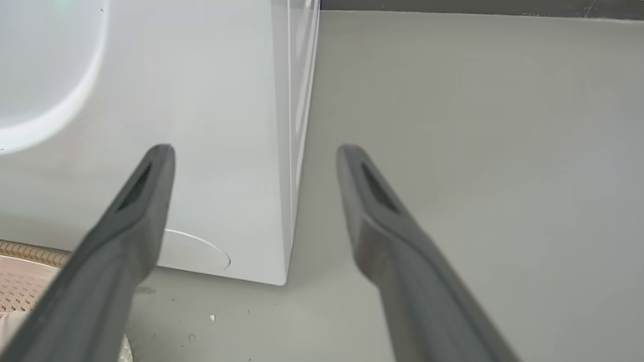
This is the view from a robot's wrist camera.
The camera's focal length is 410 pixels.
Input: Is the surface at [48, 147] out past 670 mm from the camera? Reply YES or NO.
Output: NO
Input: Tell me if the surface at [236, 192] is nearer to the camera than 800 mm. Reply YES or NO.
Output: YES
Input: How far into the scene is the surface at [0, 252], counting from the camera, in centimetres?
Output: roughly 34.7 cm
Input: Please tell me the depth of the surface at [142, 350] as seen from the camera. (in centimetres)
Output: roughly 45.0 cm
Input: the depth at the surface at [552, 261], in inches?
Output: roughly 21.1 in
